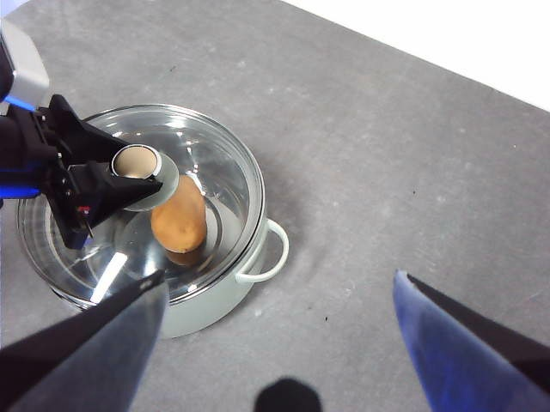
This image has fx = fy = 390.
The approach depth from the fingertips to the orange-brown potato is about 10.9 inches.
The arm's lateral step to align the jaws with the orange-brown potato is 4.4 inches left.
